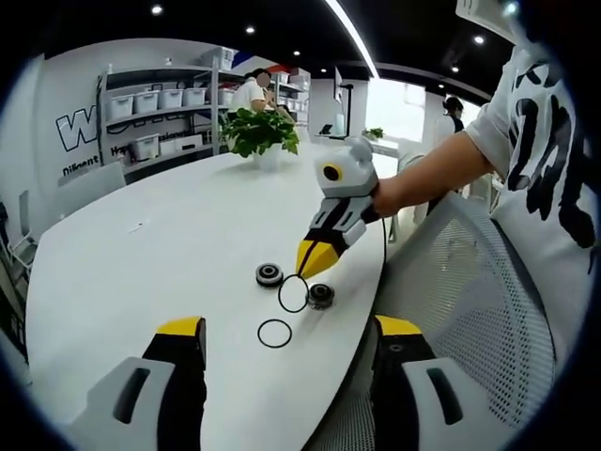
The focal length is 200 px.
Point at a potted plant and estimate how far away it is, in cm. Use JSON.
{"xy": [372, 133], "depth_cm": 355.6}
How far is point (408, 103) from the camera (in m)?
3.823
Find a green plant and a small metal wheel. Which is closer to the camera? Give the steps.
Green plant: at (255, 132), depth ≈ 80.5 cm
Small metal wheel: at (269, 276), depth ≈ 29.9 cm
Compare the depths: 29.9 < 80.5
Closer to the camera: small metal wheel
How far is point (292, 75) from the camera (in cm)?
349.7
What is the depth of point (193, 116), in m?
2.308
